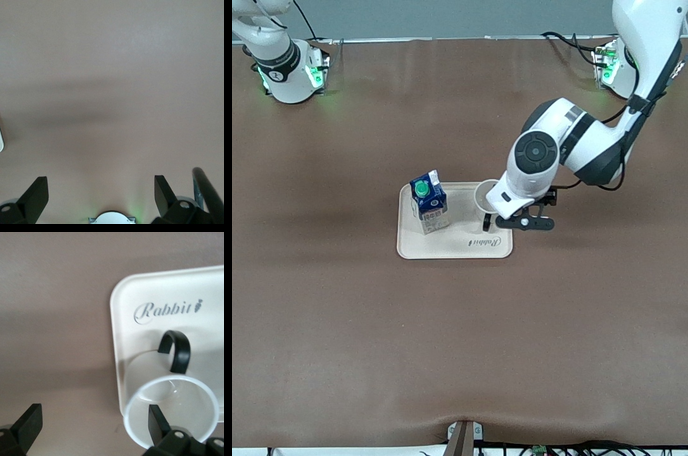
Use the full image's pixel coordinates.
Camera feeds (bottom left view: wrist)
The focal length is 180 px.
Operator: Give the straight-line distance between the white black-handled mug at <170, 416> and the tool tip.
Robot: 0.127 m
